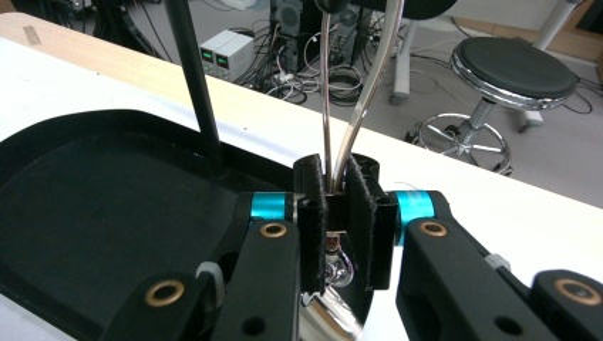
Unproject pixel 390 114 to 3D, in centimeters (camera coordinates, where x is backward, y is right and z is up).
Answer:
(-152.3, 44.0, 27.5)

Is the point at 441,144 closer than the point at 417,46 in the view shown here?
Yes

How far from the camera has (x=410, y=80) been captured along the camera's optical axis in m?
1.746

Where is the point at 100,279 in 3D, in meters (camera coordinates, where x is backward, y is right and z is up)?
(-0.200, -0.131, -0.071)

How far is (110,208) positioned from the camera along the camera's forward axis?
0.769ft

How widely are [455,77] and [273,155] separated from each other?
1857 mm

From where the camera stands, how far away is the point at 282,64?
4.876 feet

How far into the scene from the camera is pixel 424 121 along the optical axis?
137.8 centimetres

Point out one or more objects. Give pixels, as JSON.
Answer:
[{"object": "key ring", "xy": [340, 269]}]

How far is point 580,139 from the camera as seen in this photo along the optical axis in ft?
5.004

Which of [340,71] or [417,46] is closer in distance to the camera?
[340,71]

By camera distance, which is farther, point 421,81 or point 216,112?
point 421,81

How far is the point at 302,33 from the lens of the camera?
1377 mm

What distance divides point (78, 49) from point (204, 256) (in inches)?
13.64

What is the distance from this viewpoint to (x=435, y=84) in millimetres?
1736

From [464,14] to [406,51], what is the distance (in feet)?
1.057

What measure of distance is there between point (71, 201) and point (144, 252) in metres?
0.078

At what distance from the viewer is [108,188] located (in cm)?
24.6
